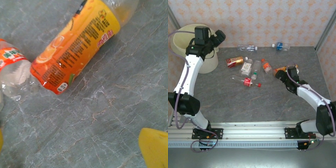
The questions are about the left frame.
Q: from the fingertips, is the small orange-labelled bottle at [9, 63] under 20 centimetres away
Answer yes or no.
A: yes
Q: Along the tool's pointing axis, how far past the tip is the big orange-labelled bottle at [75, 45]? Tell me briefly.
A: 10 centimetres forward.
Q: how much do i slide the jaws over and up or down so they're lined up on the big orange-labelled bottle at [75, 45]
Reply in plain English.
A: 1 centimetre to the right and 4 centimetres up to line up with the big orange-labelled bottle at [75, 45].
